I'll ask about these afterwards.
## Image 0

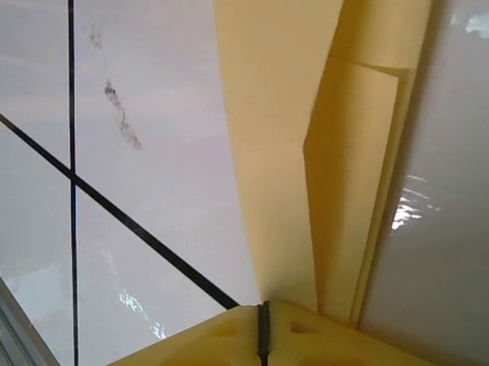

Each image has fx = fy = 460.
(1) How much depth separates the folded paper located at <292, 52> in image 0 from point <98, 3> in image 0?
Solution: Approx. 1.9 inches.
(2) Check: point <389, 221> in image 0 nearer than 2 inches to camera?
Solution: No.
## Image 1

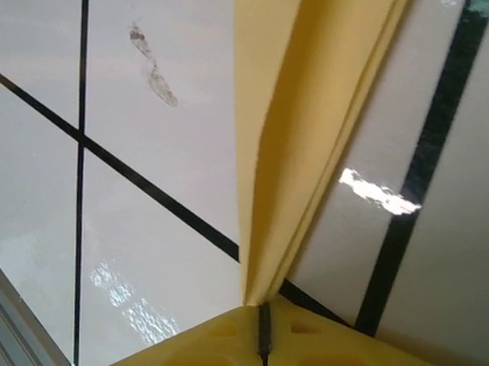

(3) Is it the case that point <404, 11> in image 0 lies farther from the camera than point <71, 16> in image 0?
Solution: No.
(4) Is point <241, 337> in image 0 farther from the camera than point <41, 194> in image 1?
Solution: No.
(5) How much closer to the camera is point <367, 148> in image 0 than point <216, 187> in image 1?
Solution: 1.1 inches.
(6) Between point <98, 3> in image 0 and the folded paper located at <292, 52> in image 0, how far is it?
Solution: Approx. 2.9 inches.
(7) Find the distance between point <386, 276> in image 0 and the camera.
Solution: Approx. 3.0 inches.
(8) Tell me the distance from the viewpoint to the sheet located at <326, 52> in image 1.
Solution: Approx. 2.9 inches.
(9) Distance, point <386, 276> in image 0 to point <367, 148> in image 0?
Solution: Approx. 0.9 inches.
